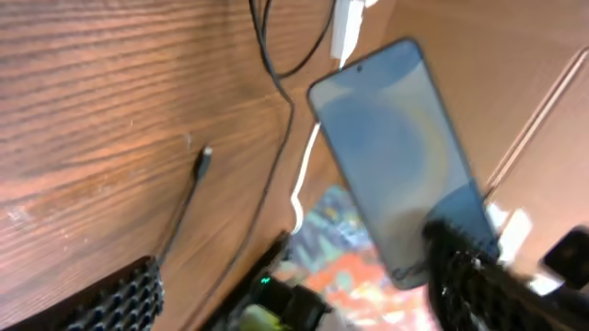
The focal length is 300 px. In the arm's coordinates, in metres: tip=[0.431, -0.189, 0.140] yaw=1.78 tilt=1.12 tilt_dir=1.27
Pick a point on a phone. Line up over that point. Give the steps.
Phone: at (375, 101)
Going straight down, the gripper lands at: (16, 113)
Gap right in the image ≈ 0.126 m
Gap up in the image ≈ -0.028 m, ignoring height (the point only appears above the landing spot because of the viewpoint)
Image right, in the arm's axes = (cos(yaw), sin(yaw)) = (cos(1.78), sin(1.78)) = (-0.208, 0.978)
Image up, in the arm's axes = (-sin(yaw), cos(yaw)) = (-0.978, -0.208)
Move = gap right * image right + gap up * image up = 0.126 * (-0.208, 0.978) + (-0.028) * (-0.978, -0.208) = (0.001, 0.129) m
New position = tip + move = (0.431, -0.189) + (0.001, 0.129) = (0.432, -0.060) m
Distance to move = sqrt(0.001^2 + 0.129^2) = 0.129 m
Lined up to begin with (within 0.02 m)? 0.129 >= 0.02, so no
